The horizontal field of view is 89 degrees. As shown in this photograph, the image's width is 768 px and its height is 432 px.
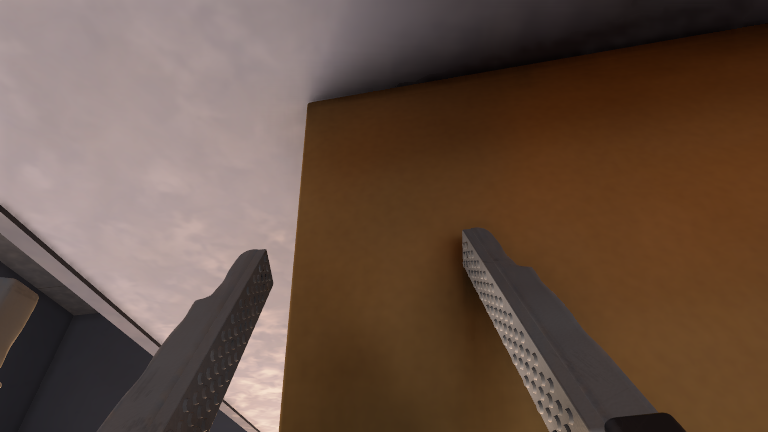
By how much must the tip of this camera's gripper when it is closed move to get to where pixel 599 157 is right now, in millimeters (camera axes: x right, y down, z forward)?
(121, -48, 41)

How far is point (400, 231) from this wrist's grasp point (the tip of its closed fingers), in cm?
3.3

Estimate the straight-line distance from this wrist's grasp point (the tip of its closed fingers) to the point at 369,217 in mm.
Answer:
40

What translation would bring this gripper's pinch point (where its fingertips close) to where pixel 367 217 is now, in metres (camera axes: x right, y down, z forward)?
(-0.001, -0.016, 0.037)

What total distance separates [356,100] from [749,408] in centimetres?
24.8

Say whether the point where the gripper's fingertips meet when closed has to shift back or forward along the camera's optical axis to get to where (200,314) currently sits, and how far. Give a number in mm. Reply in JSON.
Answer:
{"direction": "back", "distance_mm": 49}

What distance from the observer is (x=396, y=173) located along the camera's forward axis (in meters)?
0.22

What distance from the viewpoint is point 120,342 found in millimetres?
1842

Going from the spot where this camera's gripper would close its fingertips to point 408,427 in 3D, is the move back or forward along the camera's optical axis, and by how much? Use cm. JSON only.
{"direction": "back", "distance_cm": 3.0}

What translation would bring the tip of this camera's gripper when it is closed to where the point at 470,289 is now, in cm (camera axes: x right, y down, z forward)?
(4.4, 1.4, 0.1)

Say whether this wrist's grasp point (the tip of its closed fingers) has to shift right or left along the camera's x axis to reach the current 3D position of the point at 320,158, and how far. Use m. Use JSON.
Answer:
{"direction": "left", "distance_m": 0.031}

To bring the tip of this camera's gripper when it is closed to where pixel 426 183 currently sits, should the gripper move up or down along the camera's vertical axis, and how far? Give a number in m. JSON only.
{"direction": "up", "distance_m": 0.035}

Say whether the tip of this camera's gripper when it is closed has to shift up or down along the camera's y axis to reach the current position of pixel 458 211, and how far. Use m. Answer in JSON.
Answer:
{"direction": "up", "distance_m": 0.019}

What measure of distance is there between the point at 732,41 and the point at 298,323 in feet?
1.06

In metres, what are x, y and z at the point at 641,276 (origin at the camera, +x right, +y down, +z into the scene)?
(0.105, 0.025, 0.161)

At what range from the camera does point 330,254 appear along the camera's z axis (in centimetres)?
19.2

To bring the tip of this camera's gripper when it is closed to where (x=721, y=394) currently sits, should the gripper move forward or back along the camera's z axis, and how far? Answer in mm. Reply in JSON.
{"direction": "back", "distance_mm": 37}

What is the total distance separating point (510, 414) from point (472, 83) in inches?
8.23

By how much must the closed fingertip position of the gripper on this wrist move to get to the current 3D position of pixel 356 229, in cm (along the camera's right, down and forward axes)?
(-0.7, -1.0, 3.3)

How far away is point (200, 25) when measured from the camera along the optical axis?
241 mm
